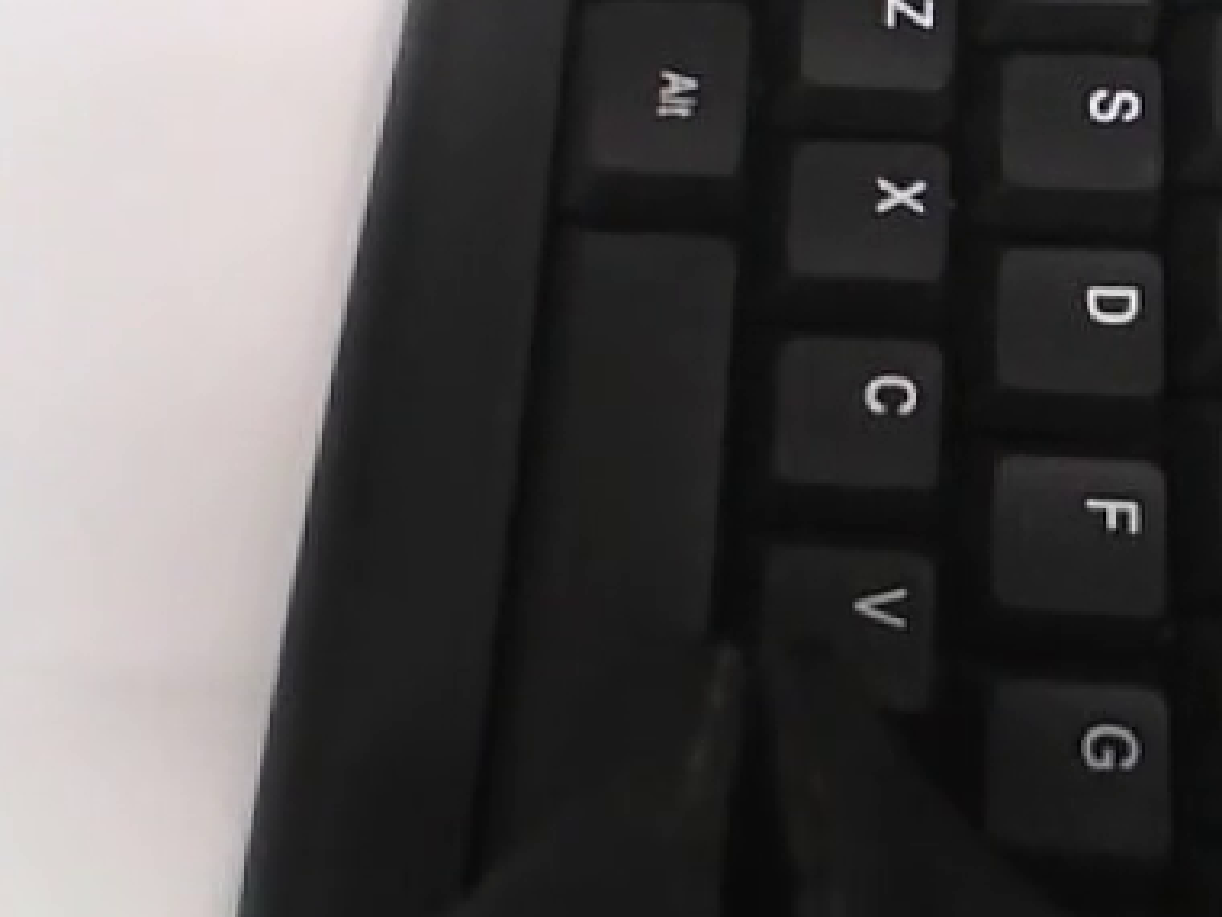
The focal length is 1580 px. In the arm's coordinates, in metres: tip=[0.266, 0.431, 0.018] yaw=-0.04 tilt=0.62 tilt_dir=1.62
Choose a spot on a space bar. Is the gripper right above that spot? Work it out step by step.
Space bar: at (622, 522)
Spot straight below the gripper: (754, 836)
Gap right in the picture: about -0.011 m
Gap up in the picture: about 0.027 m
Picture right, in the arm's axes = (cos(yaw), sin(yaw)) = (cos(-0.04), sin(-0.04)) = (0.999, -0.040)
Picture up, in the arm's axes = (-sin(yaw), cos(yaw)) = (0.040, 0.999)
Move = gap right * picture right + gap up * picture up = -0.011 * (0.999, -0.040) + 0.027 * (0.040, 0.999) = (-0.010, 0.027) m
Target = tip + move = (0.266, 0.431) + (-0.010, 0.027) = (0.256, 0.458) m
Distance to move = sqrt((-0.010)^2 + 0.027^2) = 0.029 m
Lined up (within 0.02 m)? 0.029 >= 0.02, so no
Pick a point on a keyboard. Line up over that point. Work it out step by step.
Keyboard: at (1120, 300)
Spot straight below the gripper: (754, 836)
Gap right in the picture: about 0.032 m
Gap up in the picture: about 0.046 m
Picture right, in the arm's axes = (cos(yaw), sin(yaw)) = (cos(-0.04), sin(-0.04)) = (0.999, -0.040)
Picture up, in the arm's axes = (-sin(yaw), cos(yaw)) = (0.040, 0.999)
Move = gap right * picture right + gap up * picture up = 0.032 * (0.999, -0.040) + 0.046 * (0.040, 0.999) = (0.034, 0.045) m
Target = tip + move = (0.266, 0.431) + (0.034, 0.045) = (0.300, 0.476) m
Distance to move = sqrt(0.034^2 + 0.045^2) = 0.056 m
Lined up already (within 0.02 m)? 0.056 >= 0.02, so no
